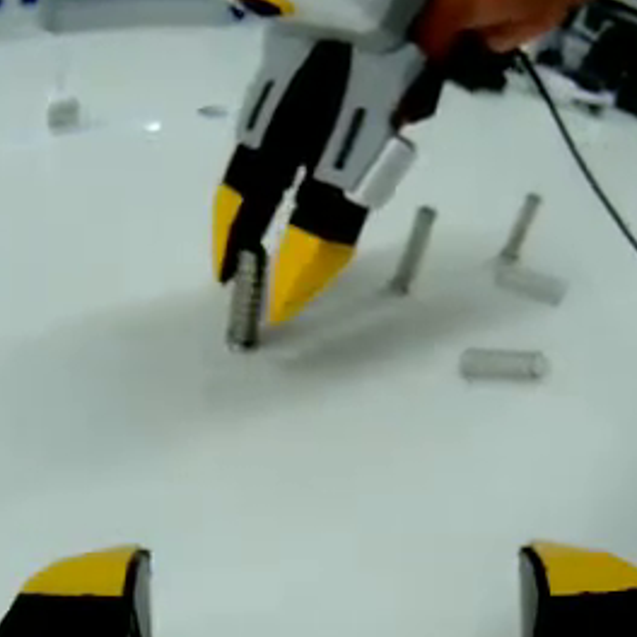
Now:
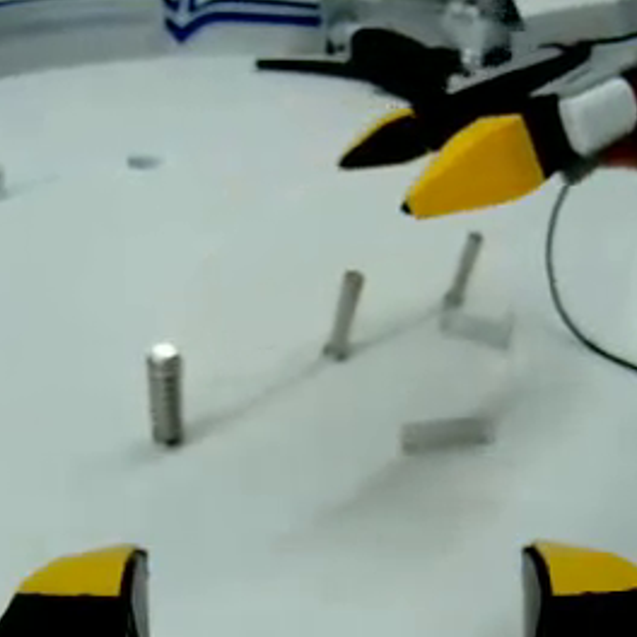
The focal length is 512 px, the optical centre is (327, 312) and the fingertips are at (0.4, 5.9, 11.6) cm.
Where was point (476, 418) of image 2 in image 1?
[533, 353]
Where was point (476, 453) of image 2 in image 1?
[531, 387]
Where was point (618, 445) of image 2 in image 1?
out of view
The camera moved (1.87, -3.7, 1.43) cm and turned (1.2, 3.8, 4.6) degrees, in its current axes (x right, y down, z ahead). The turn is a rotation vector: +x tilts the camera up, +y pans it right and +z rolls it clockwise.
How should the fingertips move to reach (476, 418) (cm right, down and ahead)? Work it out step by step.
In image 1: (533, 353)
Lens distortion: small
Corrected for the turn = (533, 353) rotated by (-1.2, -3.8, -4.6) degrees = (498, 348)
Disparity in y = 348 - 418 = -70 px
Pixels from centre = 348 - 312 = 36 px
Depth = (focal length * move down - pixels from centre * move ahead) / disparity = (512 * (-3.7) - 36 * 1.43) / (-70) = (-1894.4 - 51.48) / (-70) = -1945.88 / (-70) = 27.8 cm
Right of the camera: about 8.4 cm
Down from the camera: about 6.0 cm
From the fingertips = (right, down, depth) - fingertips = (8.4, 6.0, 27.8) - (0.4, 5.9, 11.6) = (8.0, 0.1, 16.2) cm
If I closed now, would that point be between the fingertips? no
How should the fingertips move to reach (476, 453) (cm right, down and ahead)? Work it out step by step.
In image 1: (531, 387)
Lens distortion: significant, but it mostly cancels in the depth
Corrected for the turn = (531, 387) rotated by (-1.2, -3.8, -4.6) degrees = (499, 381)
Disparity in y = 381 - 453 = -72 px
Pixels from centre = 381 - 312 = 69 px
Depth = (focal length * move down - pixels from centre * move ahead) / disparity = (512 * (-3.7) - 69 * 1.43) / (-72) = (-1894.4 - 98.67) / (-72) = -1993.07 / (-72) = 27.7 cm
Right of the camera: about 8.5 cm
Down from the camera: about 8.0 cm
From the fingertips = (right, down, depth) - fingertips = (8.5, 8.0, 27.7) - (0.4, 5.9, 11.6) = (8.1, 2.1, 16.1) cm
If I closed now, would that point be between the fingertips? no
